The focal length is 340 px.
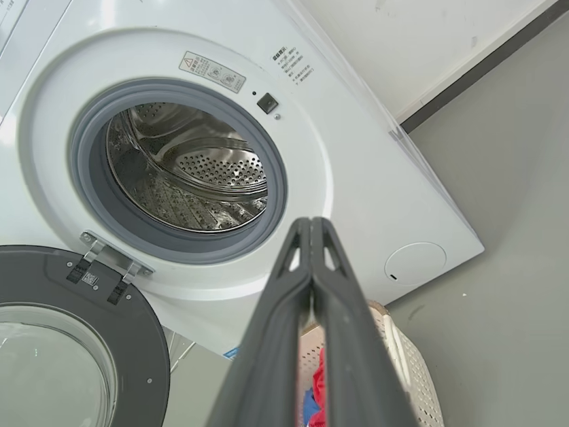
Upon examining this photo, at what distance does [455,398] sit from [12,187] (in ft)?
2.543

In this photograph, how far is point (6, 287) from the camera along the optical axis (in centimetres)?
52.4

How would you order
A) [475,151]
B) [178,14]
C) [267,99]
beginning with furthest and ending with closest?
[475,151] → [267,99] → [178,14]

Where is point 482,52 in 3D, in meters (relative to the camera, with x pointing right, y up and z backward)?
(0.570, 0.467, -0.915)

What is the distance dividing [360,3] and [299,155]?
62.5 centimetres

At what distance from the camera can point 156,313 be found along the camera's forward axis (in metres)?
0.718

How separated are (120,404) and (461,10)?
119.0 cm

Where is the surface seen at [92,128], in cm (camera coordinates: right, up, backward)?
(-28.1, 12.6, -50.3)

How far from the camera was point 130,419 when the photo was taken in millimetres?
582

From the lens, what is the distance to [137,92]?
18.14 inches

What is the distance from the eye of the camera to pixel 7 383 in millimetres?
496

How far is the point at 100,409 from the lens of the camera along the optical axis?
558mm

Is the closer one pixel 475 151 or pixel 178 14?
pixel 178 14

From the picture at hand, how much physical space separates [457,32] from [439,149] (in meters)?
0.331

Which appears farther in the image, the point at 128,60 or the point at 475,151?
the point at 475,151

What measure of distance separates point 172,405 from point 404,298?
897 mm

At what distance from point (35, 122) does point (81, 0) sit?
0.200 meters

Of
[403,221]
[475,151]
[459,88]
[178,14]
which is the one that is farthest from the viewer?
[459,88]

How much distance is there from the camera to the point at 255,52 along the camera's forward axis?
0.405m

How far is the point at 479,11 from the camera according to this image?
861mm

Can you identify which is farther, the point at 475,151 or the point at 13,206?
the point at 475,151

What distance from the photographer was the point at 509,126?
2.514ft

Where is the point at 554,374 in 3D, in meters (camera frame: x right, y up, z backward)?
(0.369, -0.222, -0.428)
